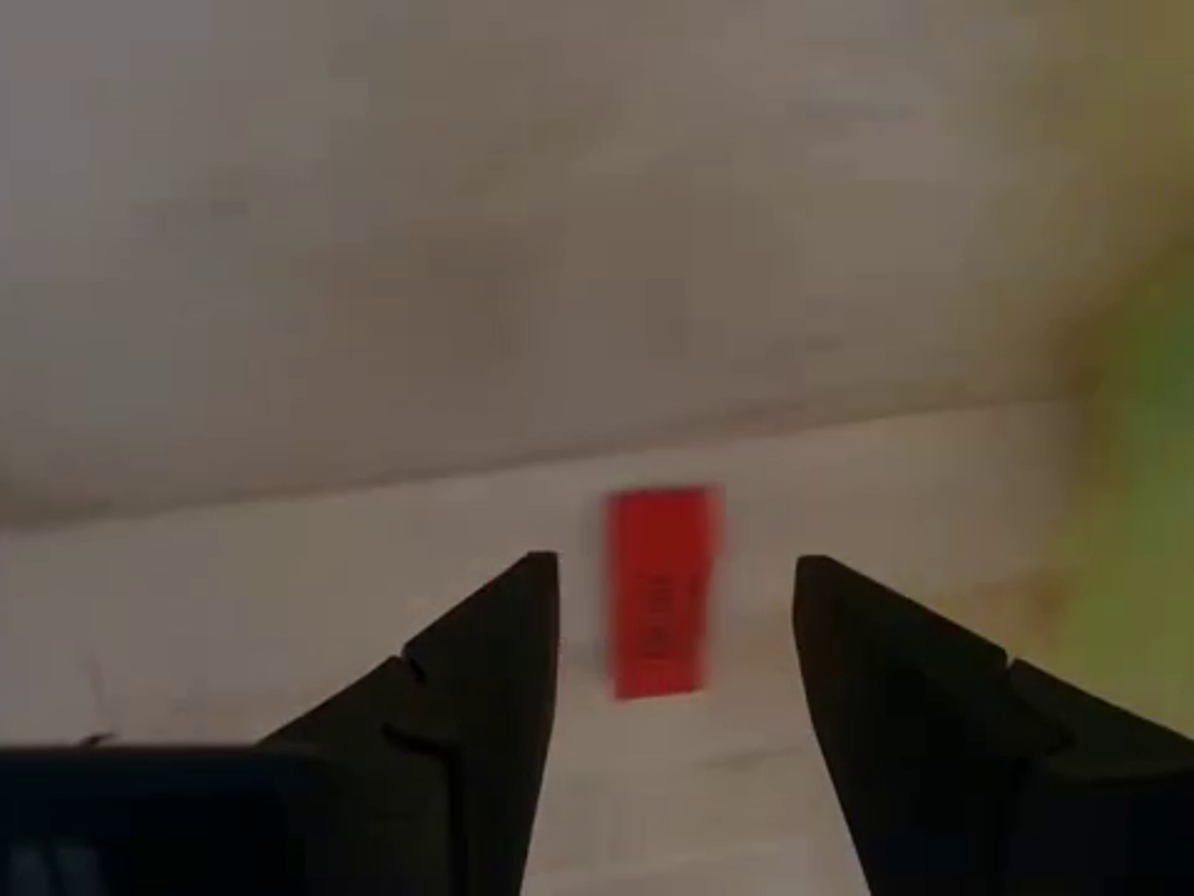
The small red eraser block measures 19 millimetres across.
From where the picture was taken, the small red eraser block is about 155 millimetres away.
